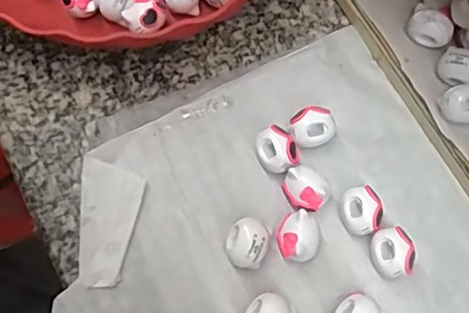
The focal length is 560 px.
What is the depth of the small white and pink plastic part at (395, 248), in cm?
29.4
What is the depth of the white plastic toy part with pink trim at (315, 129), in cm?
31.6
